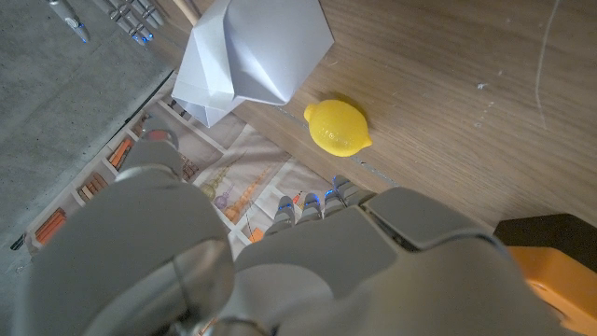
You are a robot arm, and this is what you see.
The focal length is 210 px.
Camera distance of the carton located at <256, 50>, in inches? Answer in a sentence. Measured from the camera, the carton located at <256, 50> is 6.1 in away.
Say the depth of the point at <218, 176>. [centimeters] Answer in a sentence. The z-distance from the camera to the point at <218, 176> is 69.1 cm.
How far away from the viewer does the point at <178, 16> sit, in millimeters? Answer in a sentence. Relative to the camera, the point at <178, 16> sits at a depth of 395 mm.
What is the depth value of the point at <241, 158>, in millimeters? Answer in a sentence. Measured from the camera, the point at <241, 158> is 708 mm away.
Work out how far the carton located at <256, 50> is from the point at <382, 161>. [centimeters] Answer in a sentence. The carton located at <256, 50> and the point at <382, 161> are 23.7 cm apart.
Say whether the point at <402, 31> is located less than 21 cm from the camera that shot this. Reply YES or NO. YES
